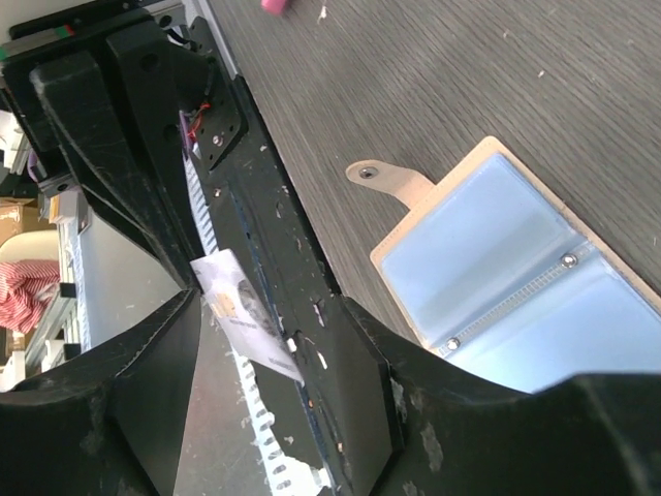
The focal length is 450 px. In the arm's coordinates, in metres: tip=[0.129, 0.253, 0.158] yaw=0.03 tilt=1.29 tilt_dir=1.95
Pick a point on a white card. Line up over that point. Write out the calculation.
White card: pixel (230, 295)
Spot straight below the gripper: (464, 322)
Error right in the image: about -0.030 m
Error up in the image: about 0.006 m
Image right, in the arm's axes = (cos(yaw), sin(yaw)) = (cos(0.03), sin(0.03)) = (1.000, 0.030)
Image up, in the arm's axes = (-sin(yaw), cos(yaw)) = (-0.030, 1.000)
Move = error right * image right + error up * image up = -0.030 * (1.000, 0.030) + 0.006 * (-0.030, 1.000) = (-0.030, 0.005) m
New position = tip + move = (0.129, 0.253) + (-0.030, 0.005) = (0.099, 0.258) m
Distance to move = sqrt((-0.030)^2 + 0.005^2) = 0.030 m
Already lined up (within 0.02 m)? 0.030 >= 0.02, so no
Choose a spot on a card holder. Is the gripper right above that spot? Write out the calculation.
Card holder: pixel (525, 304)
Spot straight below the gripper: (464, 322)
Error right in the image: about 0.032 m
Error up in the image: about 0.007 m
Image right, in the arm's axes = (cos(yaw), sin(yaw)) = (cos(0.03), sin(0.03)) = (1.000, 0.030)
Image up, in the arm's axes = (-sin(yaw), cos(yaw)) = (-0.030, 1.000)
Move = error right * image right + error up * image up = 0.032 * (1.000, 0.030) + 0.007 * (-0.030, 1.000) = (0.032, 0.008) m
New position = tip + move = (0.129, 0.253) + (0.032, 0.008) = (0.161, 0.261) m
Distance to move = sqrt(0.032^2 + 0.008^2) = 0.033 m
Lined up (within 0.02 m)? 0.033 >= 0.02, so no
